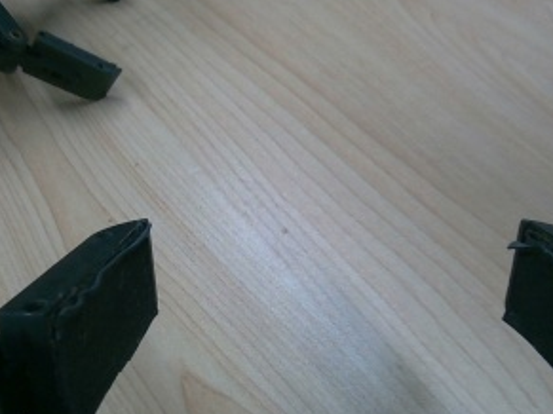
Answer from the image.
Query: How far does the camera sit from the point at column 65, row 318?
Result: Around 62 mm.
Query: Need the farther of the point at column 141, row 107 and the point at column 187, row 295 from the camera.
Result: The point at column 141, row 107.
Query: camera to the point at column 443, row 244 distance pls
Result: Around 169 mm.
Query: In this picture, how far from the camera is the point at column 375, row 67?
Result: Around 230 mm.
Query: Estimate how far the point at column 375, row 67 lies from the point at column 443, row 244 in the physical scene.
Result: Around 113 mm.
